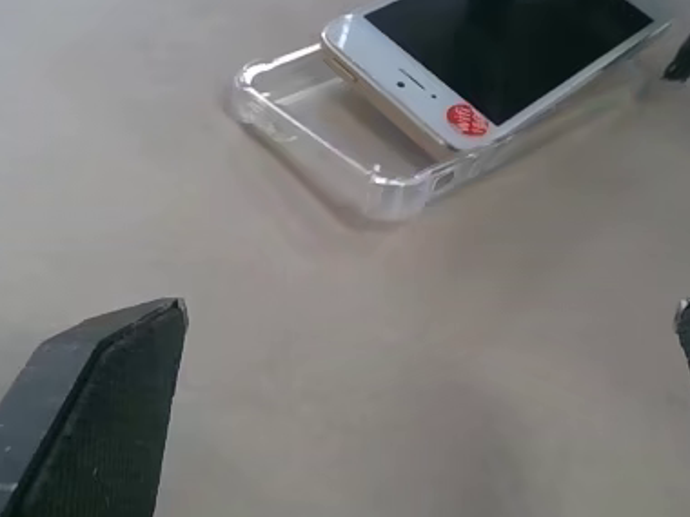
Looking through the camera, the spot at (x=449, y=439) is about 0.127 m away.
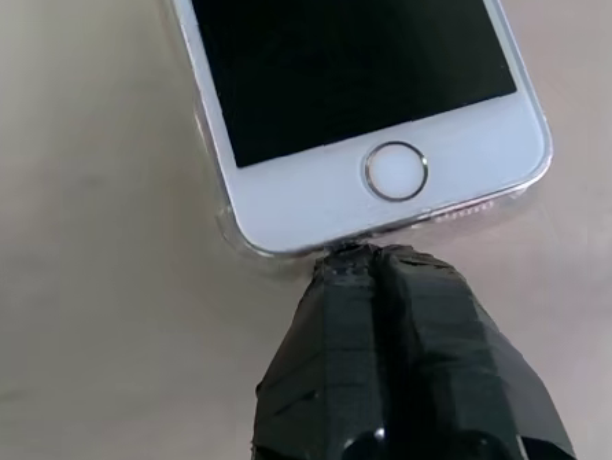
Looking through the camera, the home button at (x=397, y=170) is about 0.098 m away.
